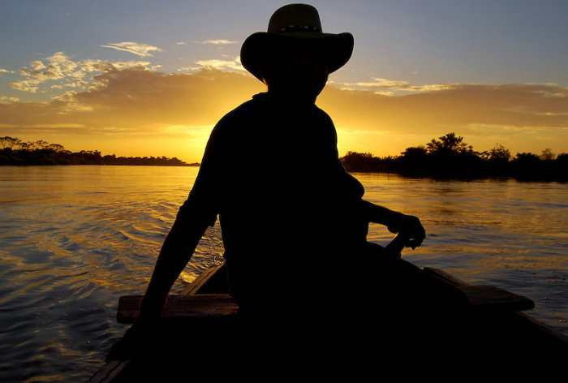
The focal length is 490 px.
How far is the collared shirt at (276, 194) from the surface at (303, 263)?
I'd say 0.21 meters.
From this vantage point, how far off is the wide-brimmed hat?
That's 1.58 meters.
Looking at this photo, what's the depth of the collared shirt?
1.41 meters, roughly.
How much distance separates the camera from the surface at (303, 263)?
I'd say 1.39 meters.
